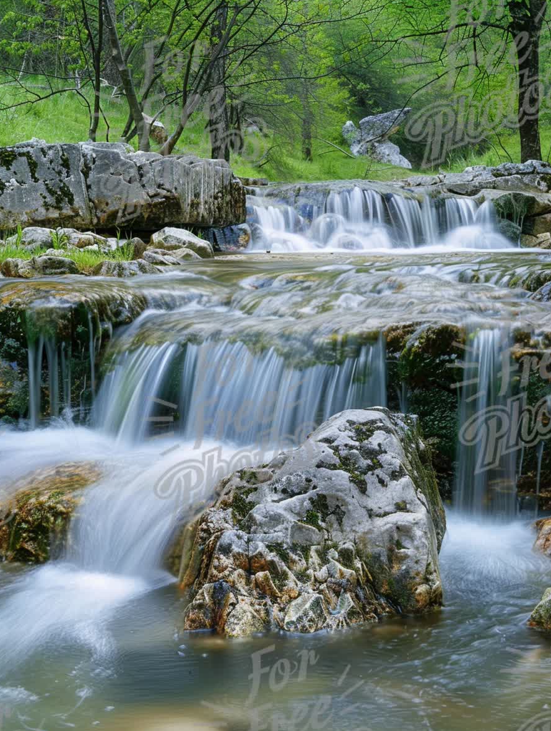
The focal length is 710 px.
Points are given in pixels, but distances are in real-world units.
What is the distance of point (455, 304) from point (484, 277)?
4.68ft

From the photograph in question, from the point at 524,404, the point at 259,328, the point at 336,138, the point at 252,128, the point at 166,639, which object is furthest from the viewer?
the point at 336,138

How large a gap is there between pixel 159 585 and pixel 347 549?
101 cm

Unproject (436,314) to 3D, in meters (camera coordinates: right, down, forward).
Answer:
(1.11, -0.36, 4.95)

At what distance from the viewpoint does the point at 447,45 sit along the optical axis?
12352 mm

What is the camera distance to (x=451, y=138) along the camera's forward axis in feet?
83.8

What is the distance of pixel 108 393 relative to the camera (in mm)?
5732

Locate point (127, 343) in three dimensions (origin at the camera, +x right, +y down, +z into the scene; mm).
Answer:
(-1233, -181, 5959)

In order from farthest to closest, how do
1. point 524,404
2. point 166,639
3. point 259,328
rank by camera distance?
point 259,328 → point 524,404 → point 166,639

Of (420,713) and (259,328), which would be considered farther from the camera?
(259,328)

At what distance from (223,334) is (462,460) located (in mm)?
2165

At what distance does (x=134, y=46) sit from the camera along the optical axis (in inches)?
518

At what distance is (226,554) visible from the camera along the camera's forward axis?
294 centimetres

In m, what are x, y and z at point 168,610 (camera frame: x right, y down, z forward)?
(-0.47, 1.08, 3.15)

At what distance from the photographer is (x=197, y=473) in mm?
4336

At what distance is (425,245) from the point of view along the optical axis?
1143cm

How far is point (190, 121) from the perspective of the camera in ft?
64.0

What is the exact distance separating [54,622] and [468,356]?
2865mm

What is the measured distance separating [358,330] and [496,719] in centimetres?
307

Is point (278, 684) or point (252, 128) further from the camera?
point (252, 128)

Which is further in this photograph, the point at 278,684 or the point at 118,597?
the point at 118,597

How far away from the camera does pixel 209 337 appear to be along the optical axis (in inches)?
223

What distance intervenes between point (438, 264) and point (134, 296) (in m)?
3.04
